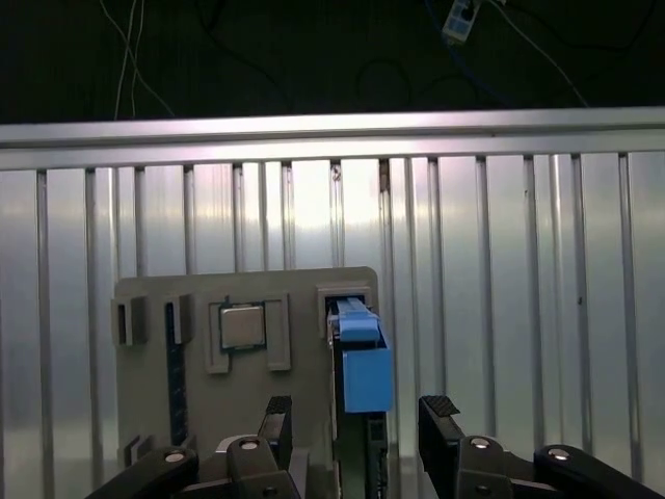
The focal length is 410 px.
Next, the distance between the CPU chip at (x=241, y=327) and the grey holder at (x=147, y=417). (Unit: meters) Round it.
0.11 m

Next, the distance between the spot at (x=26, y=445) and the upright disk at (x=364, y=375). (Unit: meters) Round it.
0.32 m

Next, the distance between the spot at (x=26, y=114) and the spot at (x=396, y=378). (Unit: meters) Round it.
1.35 m

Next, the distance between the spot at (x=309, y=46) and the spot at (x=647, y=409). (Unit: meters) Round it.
1.15 m

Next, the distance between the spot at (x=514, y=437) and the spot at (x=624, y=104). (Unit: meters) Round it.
1.27 m

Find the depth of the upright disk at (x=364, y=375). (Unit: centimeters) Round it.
17 cm

